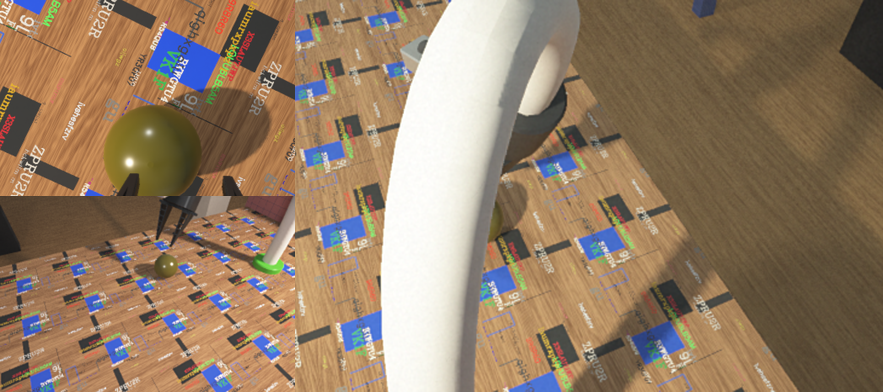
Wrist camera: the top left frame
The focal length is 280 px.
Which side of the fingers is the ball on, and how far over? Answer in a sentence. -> The left/right displacement of the ball relative to the tool tip is 0.017 metres to the left.
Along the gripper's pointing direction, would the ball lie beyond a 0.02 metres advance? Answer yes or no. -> yes
